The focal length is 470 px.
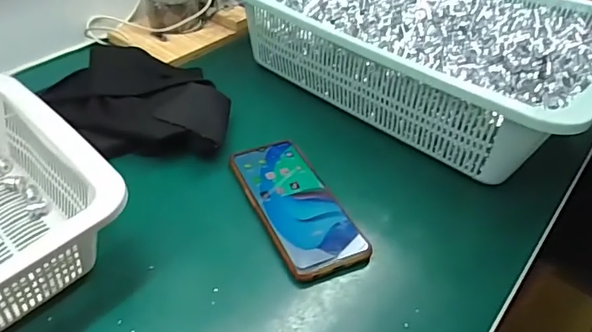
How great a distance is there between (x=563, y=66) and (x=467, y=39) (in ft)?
0.315

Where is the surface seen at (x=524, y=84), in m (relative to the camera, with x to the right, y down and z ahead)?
(0.228, -0.083, 0.489)

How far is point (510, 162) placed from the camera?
494mm

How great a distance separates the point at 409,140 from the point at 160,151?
276mm

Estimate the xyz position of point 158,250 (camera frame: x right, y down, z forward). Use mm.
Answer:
(-121, 74, 406)

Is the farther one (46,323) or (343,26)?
(343,26)

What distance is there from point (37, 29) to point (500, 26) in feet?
2.237

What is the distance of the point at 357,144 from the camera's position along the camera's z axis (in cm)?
58.0

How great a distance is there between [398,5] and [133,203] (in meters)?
0.400

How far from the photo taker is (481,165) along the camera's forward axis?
1.605 feet

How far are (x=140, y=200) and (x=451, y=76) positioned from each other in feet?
1.058

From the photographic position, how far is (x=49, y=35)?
74.3cm

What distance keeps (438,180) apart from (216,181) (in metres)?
0.247

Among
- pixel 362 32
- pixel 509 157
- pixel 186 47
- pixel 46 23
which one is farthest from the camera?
pixel 46 23

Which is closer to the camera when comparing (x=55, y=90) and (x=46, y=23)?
(x=55, y=90)

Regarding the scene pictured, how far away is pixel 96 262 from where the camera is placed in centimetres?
38.5

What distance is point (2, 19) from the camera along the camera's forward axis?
0.667 metres

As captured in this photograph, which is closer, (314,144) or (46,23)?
(314,144)

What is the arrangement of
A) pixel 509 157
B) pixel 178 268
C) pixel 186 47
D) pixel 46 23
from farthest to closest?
pixel 46 23, pixel 186 47, pixel 509 157, pixel 178 268

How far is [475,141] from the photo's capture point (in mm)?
472

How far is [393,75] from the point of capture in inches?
19.15

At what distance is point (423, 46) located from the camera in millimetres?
517

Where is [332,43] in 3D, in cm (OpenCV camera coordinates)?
(4.0, -13.8, 52.2)
